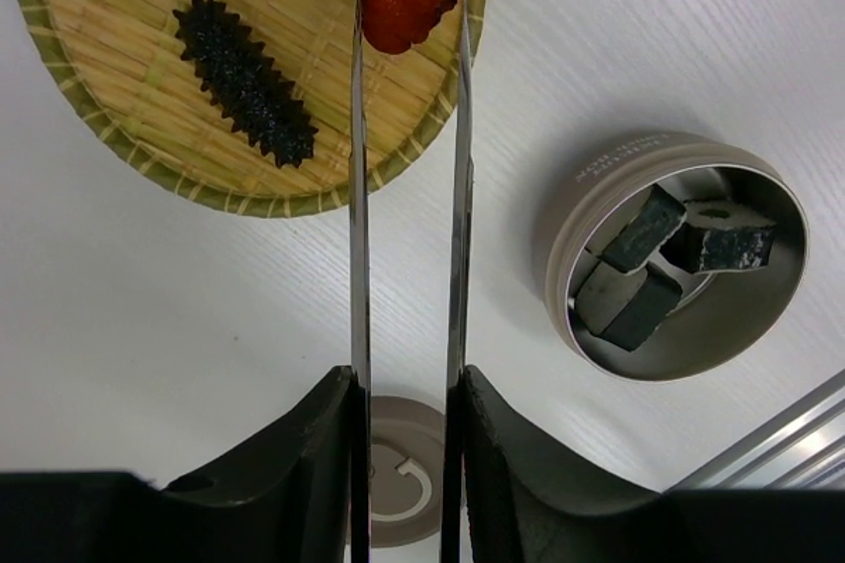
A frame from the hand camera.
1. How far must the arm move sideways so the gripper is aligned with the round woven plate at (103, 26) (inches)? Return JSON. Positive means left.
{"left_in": 4.8}
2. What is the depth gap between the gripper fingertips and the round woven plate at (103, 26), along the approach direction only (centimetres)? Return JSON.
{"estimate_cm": 14.6}
